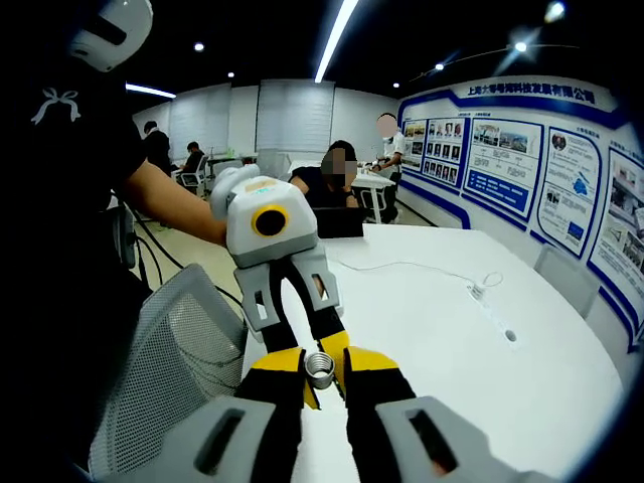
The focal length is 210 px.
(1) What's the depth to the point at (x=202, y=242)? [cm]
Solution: 227
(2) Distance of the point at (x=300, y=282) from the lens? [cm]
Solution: 18
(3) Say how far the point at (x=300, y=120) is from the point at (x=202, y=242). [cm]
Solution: 328
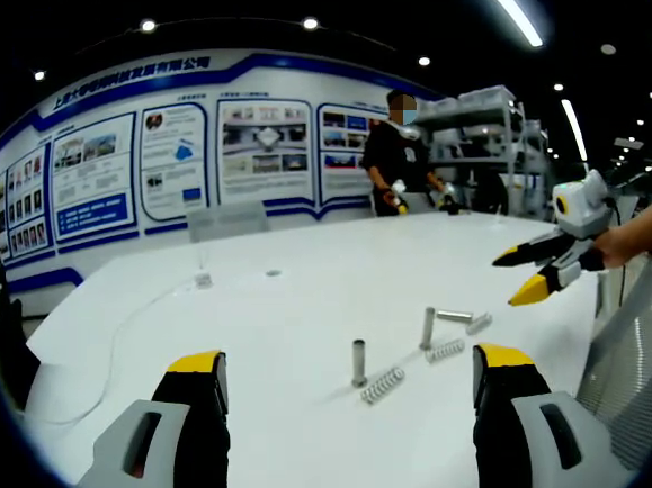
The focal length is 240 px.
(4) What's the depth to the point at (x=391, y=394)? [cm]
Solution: 20
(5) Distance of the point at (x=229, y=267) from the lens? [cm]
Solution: 63
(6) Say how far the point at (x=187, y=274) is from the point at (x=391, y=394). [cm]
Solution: 58
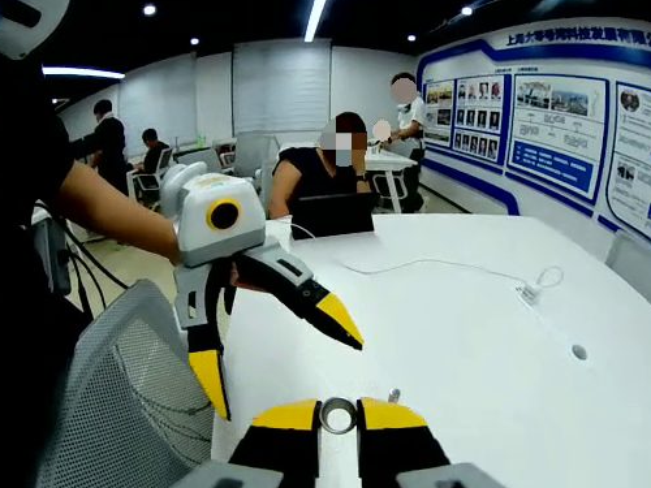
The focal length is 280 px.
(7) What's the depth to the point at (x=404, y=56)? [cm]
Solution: 396
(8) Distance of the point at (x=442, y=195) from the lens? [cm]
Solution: 395
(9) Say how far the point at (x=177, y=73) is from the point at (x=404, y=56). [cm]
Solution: 393
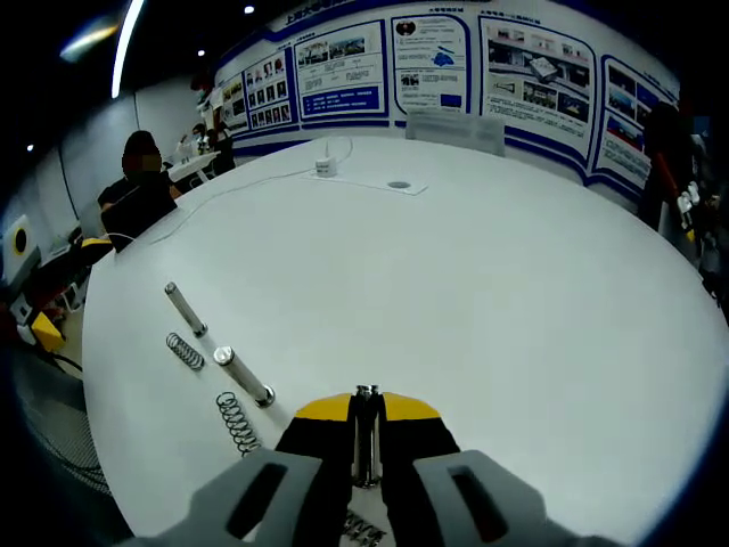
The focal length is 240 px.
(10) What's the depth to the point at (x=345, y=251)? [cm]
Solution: 26
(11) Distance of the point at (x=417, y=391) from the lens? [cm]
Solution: 14
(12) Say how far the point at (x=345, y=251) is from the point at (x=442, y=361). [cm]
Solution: 16
